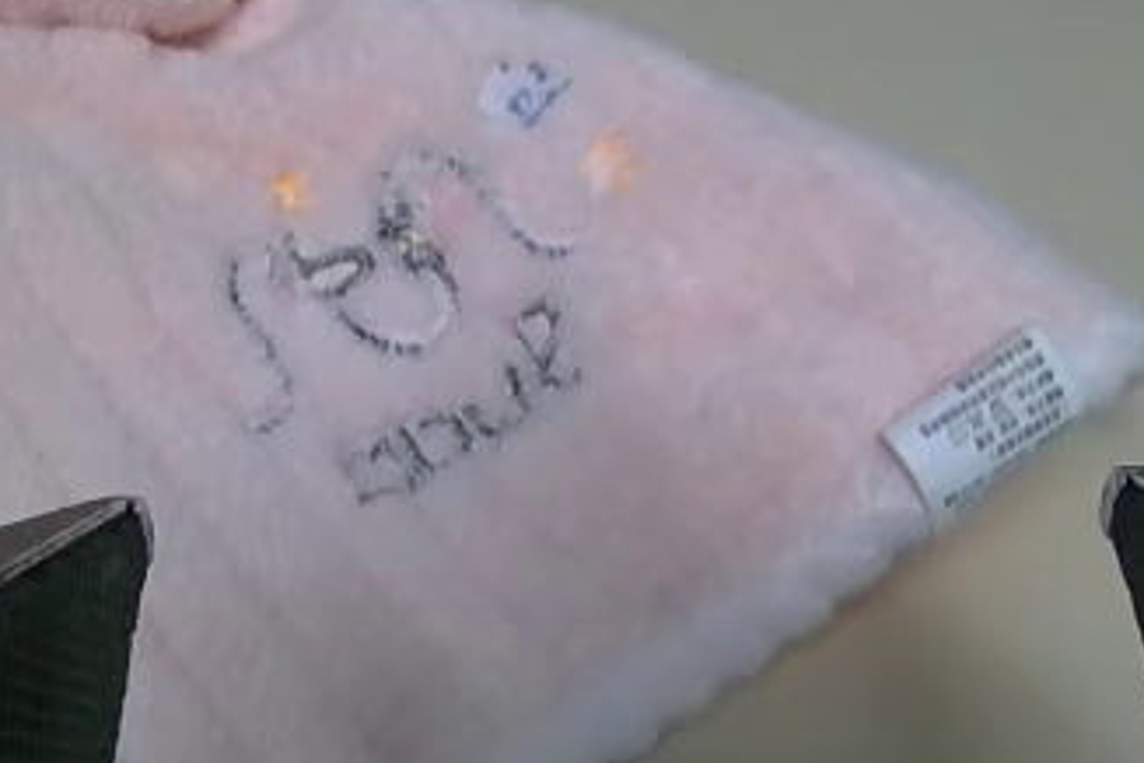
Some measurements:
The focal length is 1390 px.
### right or left: where does the white sewn-in tag have to go to get to the towel at (99, 313)?
left

### Given a 3 cm finger opening, is the white sewn-in tag narrow enough? True or false?
True

